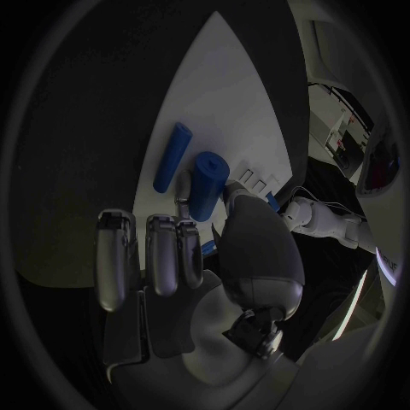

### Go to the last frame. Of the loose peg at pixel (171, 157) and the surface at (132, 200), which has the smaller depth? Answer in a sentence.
When the loose peg at pixel (171, 157) and the surface at (132, 200) are compared by distance to the camera, the closer is the loose peg at pixel (171, 157).

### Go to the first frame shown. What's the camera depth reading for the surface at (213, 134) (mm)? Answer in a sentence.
The surface at (213, 134) has a depth from the camera of 101 mm.

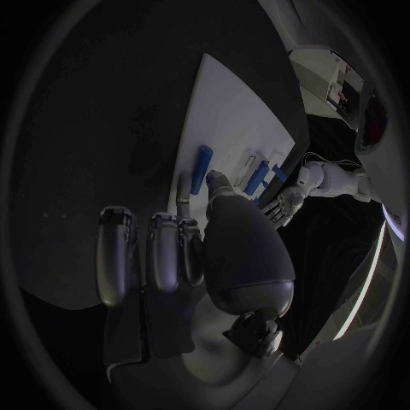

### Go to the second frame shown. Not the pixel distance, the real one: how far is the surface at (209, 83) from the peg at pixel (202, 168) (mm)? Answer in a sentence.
Going straight from the surface at (209, 83) to the peg at pixel (202, 168) covers 72 mm.

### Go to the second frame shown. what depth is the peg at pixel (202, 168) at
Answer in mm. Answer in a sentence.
In camera coordinates, the peg at pixel (202, 168) has a depth of 129 mm.

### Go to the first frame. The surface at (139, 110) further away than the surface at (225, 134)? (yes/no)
no

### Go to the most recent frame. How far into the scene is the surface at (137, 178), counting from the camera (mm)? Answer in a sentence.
The camera is separated from the surface at (137, 178) by 106 mm.

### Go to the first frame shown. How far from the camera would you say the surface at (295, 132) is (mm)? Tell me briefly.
The surface at (295, 132) sits 155 mm from the camera.

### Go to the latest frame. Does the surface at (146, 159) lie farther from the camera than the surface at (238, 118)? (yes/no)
no

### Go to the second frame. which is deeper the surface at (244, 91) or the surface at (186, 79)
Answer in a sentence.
Between the surface at (244, 91) and the surface at (186, 79), the greater distance from the camera belongs to the surface at (244, 91).

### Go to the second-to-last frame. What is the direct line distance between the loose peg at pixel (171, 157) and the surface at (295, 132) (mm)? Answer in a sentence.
The distance separating the loose peg at pixel (171, 157) and the surface at (295, 132) is roughly 223 mm.

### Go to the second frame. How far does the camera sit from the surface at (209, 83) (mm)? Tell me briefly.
The surface at (209, 83) is at a depth of 79 mm.

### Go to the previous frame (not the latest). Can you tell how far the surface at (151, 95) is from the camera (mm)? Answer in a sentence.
The image puts the surface at (151, 95) at a depth of 59 mm.

